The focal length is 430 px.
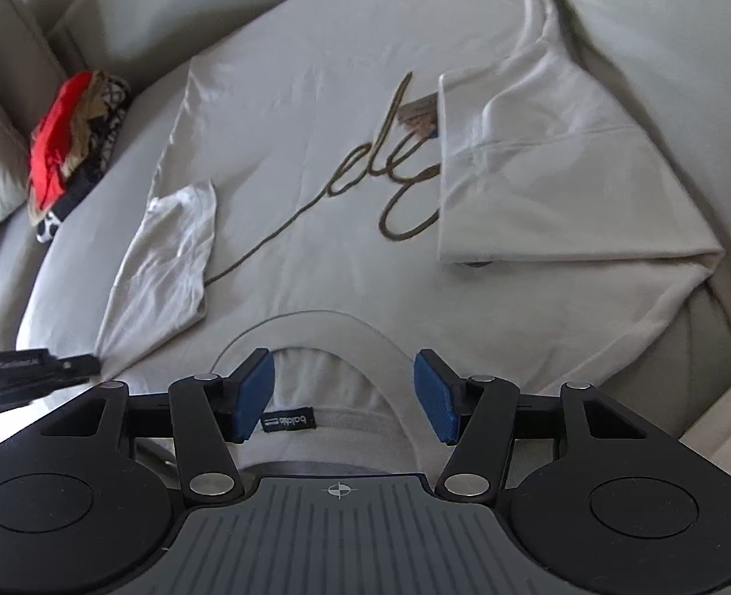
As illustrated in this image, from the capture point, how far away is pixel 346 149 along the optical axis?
0.294 m

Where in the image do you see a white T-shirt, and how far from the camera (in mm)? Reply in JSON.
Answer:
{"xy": [334, 138], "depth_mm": 307}

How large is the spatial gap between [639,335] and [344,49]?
1.156 ft

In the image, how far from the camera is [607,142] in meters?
0.197

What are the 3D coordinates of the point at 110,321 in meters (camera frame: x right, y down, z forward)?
(-0.226, 0.024, 0.338)

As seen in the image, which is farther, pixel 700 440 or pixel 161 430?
pixel 700 440

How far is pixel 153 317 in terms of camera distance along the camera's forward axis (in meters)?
0.312

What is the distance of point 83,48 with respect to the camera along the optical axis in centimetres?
59.2

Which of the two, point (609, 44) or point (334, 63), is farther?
point (334, 63)

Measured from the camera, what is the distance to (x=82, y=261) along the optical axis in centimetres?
45.9

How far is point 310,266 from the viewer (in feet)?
0.836

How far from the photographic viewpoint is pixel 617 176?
0.186 metres

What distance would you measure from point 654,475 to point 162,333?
0.311 meters

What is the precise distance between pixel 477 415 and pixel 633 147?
0.621 ft

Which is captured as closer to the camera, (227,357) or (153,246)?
(227,357)

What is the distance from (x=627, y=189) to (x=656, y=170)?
0.022m

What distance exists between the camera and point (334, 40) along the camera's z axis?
379 mm

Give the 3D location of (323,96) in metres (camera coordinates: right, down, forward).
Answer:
(-0.034, -0.171, 0.343)
